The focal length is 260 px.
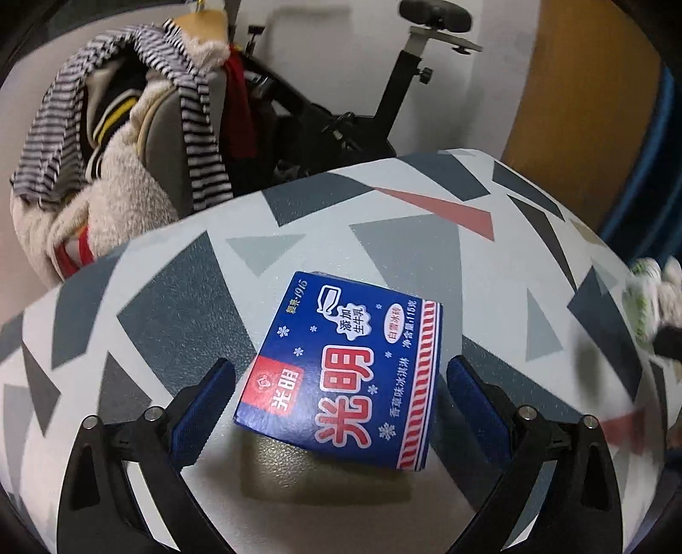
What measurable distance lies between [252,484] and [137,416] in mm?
86

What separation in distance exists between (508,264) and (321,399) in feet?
0.659

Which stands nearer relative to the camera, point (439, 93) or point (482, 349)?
point (482, 349)

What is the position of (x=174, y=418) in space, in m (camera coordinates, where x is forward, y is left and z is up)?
(0.066, 0.055, -0.045)

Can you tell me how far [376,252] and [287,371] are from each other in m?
0.126

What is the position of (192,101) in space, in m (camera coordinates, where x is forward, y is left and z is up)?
(0.289, 0.232, 0.287)

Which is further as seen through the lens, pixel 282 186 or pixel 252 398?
pixel 282 186

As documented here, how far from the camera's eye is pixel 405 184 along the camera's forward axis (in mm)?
269

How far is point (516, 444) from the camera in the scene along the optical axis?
0.056 meters

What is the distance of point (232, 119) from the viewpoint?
0.498 metres

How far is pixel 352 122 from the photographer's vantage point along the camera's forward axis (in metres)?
0.524

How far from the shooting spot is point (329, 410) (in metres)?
0.095

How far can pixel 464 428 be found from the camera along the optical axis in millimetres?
121

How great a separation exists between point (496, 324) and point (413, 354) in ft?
0.321

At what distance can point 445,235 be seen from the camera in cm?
21.9

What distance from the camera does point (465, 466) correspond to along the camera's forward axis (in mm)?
107

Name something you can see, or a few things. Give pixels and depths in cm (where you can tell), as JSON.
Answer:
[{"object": "blue curtain", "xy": [657, 170]}, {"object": "patterned table", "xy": [405, 238], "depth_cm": 21.4}, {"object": "blue ice cream box", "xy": [348, 375], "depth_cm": 10.3}, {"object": "orange panel", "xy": [584, 98]}]

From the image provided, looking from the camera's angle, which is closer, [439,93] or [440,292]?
[440,292]
